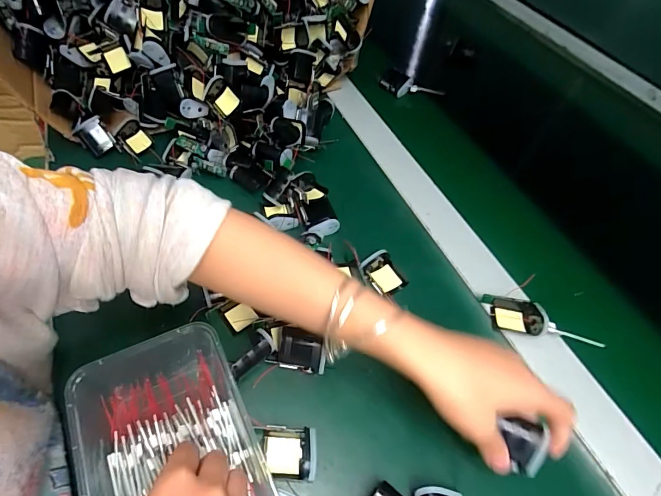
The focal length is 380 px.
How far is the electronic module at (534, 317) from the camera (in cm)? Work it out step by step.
Opposite edges: (478, 296), (606, 347)
Actual size ≈ 13.1 cm
Size in pixels = √((606 - 478)² + (347 - 296)²) = 138 px
Depth = focal length × actual size / size in pixels = 380 × 13.1 / 138 = 36.1 cm
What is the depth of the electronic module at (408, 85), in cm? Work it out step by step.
Opposite edges: (387, 69), (443, 95)
Actual size ≈ 9.6 cm
Size in pixels = √((443 - 387)² + (95 - 69)²) = 62 px
Depth = focal length × actual size / size in pixels = 380 × 9.6 / 62 = 58.8 cm
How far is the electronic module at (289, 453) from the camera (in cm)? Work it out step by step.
Opposite edges: (254, 431), (314, 431)
Actual size ≈ 4.6 cm
Size in pixels = 314 - 254 = 60 px
Depth = focal length × actual size / size in pixels = 380 × 4.6 / 60 = 29.1 cm
